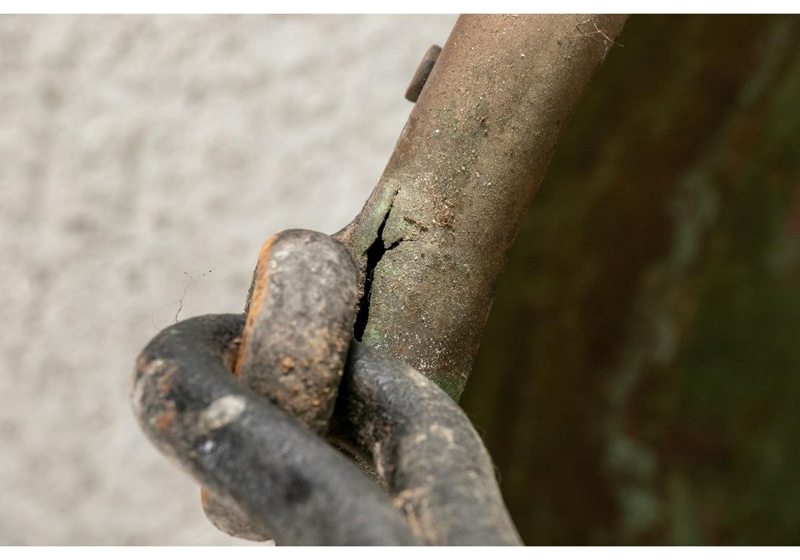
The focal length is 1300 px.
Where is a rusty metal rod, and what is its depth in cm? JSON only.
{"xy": [467, 184], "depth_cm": 21.6}
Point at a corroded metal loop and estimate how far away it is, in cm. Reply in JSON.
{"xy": [311, 466], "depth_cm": 15.9}
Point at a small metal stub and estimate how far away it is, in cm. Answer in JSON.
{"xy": [422, 74], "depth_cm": 23.8}
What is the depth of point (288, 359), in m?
0.174
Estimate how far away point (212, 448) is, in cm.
16.2
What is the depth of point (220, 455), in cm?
16.2
